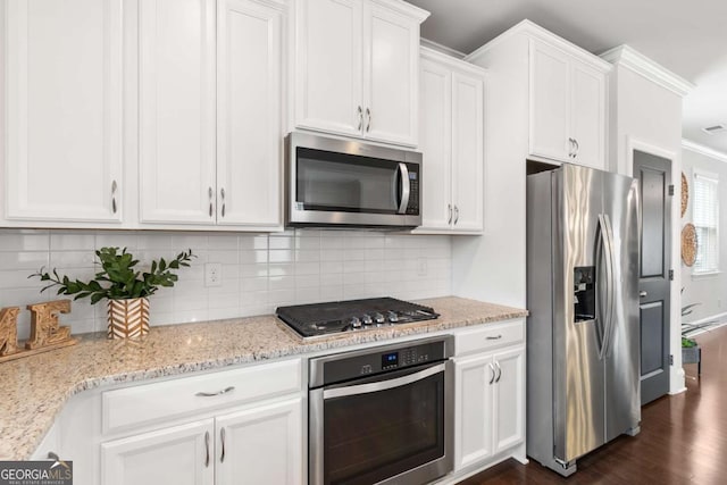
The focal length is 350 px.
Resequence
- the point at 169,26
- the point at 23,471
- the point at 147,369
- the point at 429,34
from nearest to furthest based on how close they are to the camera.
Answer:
1. the point at 23,471
2. the point at 147,369
3. the point at 169,26
4. the point at 429,34

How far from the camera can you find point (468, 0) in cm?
217

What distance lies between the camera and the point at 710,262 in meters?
5.49

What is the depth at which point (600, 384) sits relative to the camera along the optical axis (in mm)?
2162

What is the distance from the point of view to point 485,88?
244cm

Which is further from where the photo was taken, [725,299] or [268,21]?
[725,299]

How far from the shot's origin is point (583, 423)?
2.08 metres

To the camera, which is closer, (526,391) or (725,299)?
(526,391)

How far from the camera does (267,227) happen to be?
1.70 meters

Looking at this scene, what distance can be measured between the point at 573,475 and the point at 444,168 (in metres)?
1.97

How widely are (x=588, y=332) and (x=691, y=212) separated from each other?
4706 mm

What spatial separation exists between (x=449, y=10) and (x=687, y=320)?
5.74 meters

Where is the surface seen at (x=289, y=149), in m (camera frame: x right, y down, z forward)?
(-0.35, -0.44, 1.67)

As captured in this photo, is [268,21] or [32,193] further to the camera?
[268,21]

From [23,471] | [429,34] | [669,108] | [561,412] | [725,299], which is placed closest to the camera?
[23,471]

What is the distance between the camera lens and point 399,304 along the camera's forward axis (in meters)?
2.14

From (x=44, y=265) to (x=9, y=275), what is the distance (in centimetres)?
12

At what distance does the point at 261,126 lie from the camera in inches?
66.1

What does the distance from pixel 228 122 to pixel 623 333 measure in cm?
266

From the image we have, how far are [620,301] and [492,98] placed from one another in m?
1.58

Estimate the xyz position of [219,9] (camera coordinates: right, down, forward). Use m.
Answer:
(-0.64, -1.03, 1.57)

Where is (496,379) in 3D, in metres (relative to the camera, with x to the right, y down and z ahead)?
(0.76, 0.79, 2.03)

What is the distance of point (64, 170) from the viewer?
51.8 inches
